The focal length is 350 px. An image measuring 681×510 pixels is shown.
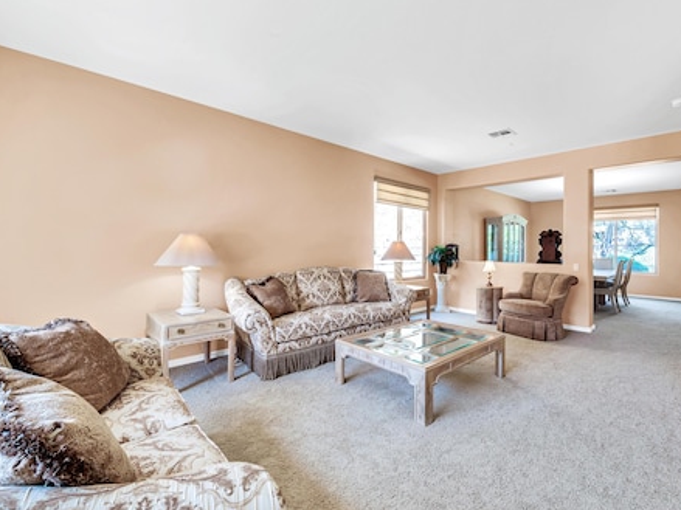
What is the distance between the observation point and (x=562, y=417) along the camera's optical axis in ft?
7.63

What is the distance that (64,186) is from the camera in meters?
3.14

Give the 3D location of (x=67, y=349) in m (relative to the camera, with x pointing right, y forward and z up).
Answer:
(-1.23, 1.80, -0.43)

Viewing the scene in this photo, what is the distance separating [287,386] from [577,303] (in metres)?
4.15

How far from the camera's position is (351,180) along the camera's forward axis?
5059mm

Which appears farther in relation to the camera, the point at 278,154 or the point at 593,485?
the point at 278,154

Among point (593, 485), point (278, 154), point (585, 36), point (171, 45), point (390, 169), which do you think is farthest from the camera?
point (390, 169)

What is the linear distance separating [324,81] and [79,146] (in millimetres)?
2101

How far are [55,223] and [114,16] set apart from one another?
167 centimetres

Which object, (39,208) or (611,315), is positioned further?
(611,315)

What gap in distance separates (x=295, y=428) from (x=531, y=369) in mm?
2301

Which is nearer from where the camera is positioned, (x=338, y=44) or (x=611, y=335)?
(x=338, y=44)

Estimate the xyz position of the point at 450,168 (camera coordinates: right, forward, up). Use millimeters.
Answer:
(1996, 5961, 1547)

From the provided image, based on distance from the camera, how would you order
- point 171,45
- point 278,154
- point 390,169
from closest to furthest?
1. point 171,45
2. point 278,154
3. point 390,169

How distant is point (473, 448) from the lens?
204cm

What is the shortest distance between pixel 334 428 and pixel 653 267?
30.0 feet

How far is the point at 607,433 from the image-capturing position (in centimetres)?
210

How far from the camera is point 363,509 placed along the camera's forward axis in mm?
1660

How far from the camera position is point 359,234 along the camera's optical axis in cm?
520

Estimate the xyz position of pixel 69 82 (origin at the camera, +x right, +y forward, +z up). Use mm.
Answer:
(-2160, 3126, 1412)

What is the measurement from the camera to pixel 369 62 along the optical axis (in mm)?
2720

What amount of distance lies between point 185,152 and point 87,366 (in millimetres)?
2428

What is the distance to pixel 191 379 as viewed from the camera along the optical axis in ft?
11.1
